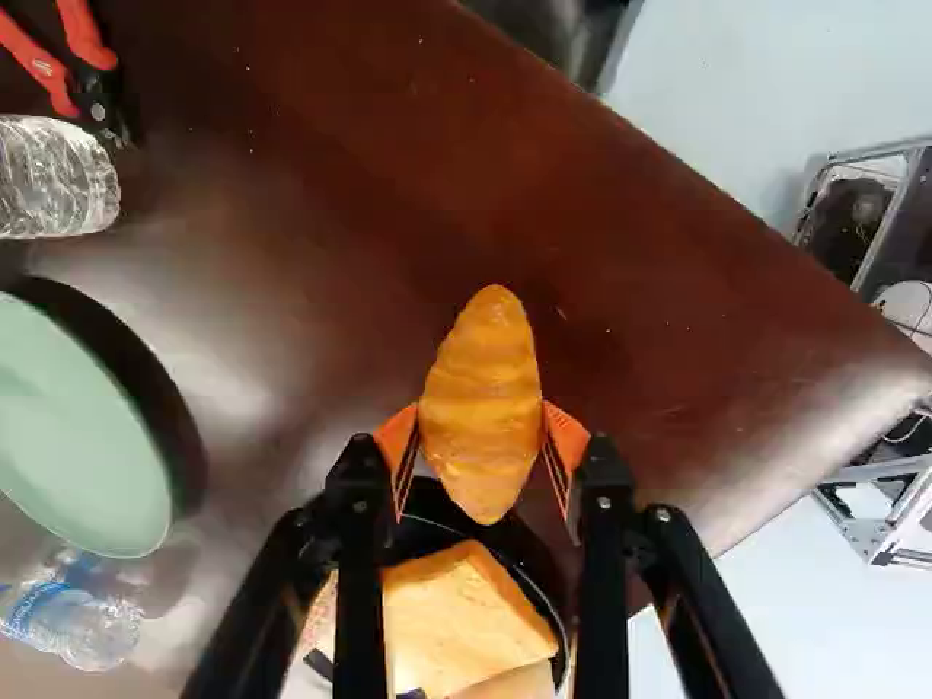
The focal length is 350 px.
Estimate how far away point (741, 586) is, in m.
1.03
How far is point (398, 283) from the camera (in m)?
0.19
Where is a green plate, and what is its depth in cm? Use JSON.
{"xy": [82, 466], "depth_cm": 29.4}
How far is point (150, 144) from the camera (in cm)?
18.7
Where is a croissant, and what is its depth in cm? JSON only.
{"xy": [481, 407], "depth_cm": 16.5}
